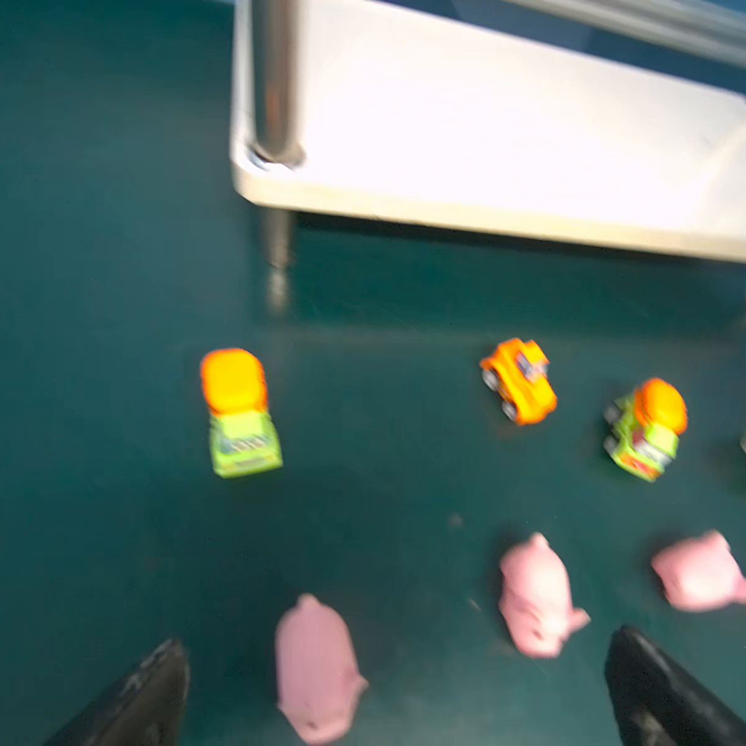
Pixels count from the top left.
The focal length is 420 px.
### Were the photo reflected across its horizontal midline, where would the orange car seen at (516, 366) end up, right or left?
right

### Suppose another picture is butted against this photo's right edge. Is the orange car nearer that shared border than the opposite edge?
yes

